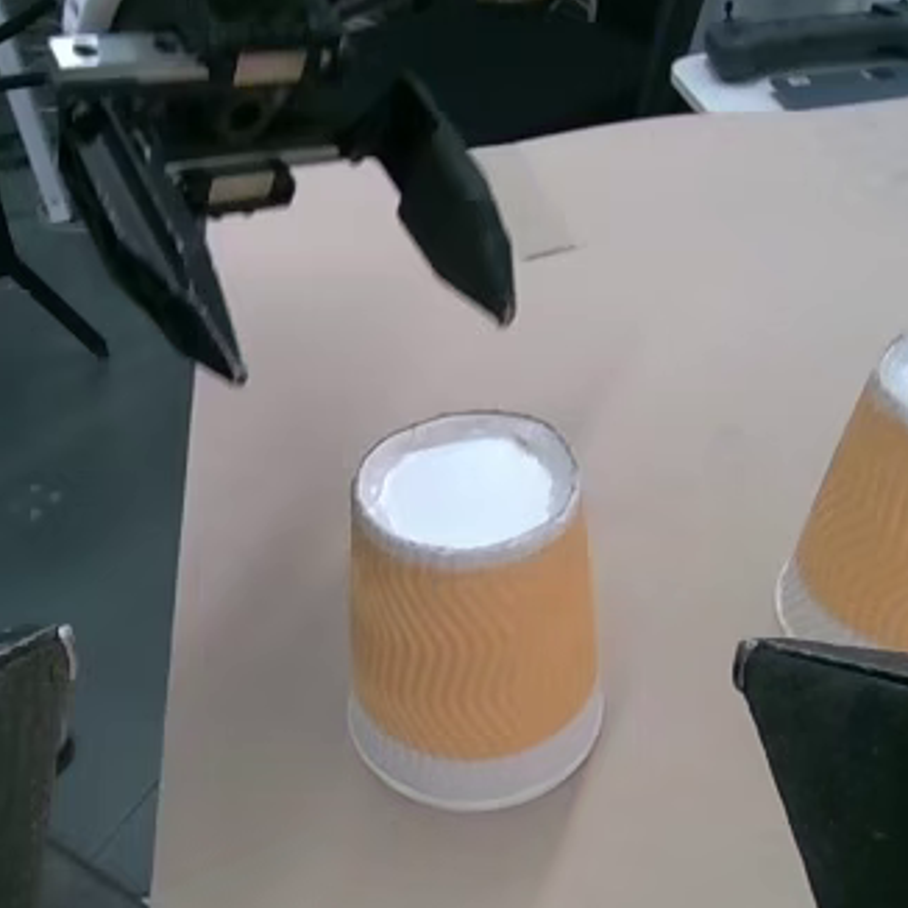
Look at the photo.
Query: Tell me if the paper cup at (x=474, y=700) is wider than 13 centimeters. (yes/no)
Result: no
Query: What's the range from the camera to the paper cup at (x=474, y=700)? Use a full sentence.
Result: The distance from the camera to the paper cup at (x=474, y=700) is 271 millimeters.
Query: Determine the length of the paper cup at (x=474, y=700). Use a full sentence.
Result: In real life, the paper cup at (x=474, y=700) is about 103 millimeters long.
